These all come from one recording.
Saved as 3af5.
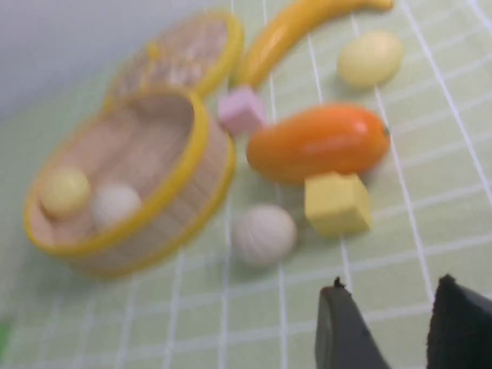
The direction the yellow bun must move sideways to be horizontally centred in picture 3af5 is right.
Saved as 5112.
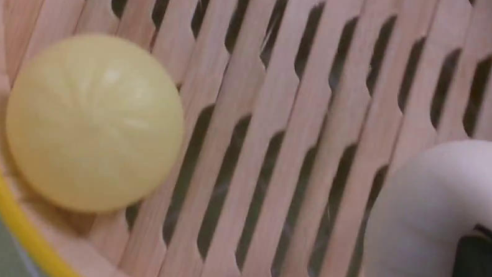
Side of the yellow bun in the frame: left.
